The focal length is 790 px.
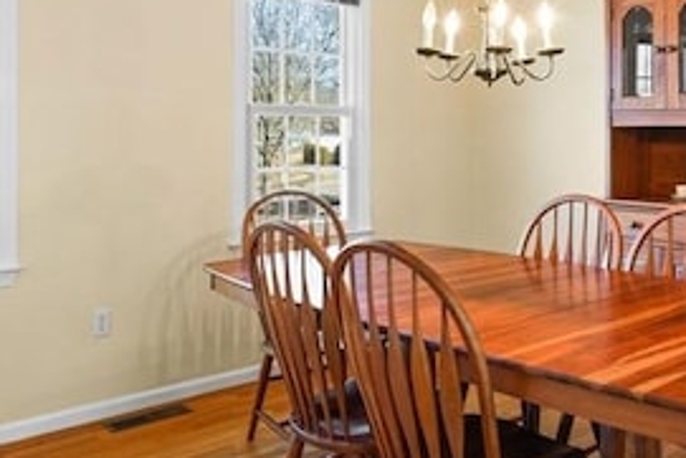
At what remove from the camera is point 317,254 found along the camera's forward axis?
6.66 feet

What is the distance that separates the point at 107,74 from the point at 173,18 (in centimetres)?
41

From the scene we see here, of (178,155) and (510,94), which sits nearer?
(178,155)

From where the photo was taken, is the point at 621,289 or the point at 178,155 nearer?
the point at 621,289

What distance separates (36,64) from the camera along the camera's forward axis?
348 centimetres

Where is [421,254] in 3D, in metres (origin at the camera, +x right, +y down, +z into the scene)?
(0.33, 0.10, 3.25)

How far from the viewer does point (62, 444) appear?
3.52 meters

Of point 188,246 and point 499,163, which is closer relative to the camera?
point 188,246

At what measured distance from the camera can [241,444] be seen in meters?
3.38

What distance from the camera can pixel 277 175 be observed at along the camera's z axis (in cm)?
427

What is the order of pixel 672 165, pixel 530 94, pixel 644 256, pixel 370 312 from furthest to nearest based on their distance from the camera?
pixel 530 94 → pixel 672 165 → pixel 644 256 → pixel 370 312

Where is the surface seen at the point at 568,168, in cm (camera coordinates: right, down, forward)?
(129, -35, 439)

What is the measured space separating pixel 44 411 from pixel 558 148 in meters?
2.85

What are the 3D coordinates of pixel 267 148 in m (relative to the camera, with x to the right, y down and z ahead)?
(-0.38, -0.43, 4.22)

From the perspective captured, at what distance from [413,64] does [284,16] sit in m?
0.84

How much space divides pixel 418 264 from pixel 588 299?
0.82 metres

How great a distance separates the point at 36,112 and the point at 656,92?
2.71m

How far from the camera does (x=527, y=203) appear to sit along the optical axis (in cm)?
464

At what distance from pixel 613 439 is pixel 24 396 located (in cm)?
253

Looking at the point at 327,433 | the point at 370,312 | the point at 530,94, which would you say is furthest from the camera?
the point at 530,94

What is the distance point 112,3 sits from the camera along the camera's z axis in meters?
3.63

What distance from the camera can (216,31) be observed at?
12.9 feet

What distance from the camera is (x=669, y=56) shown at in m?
3.39
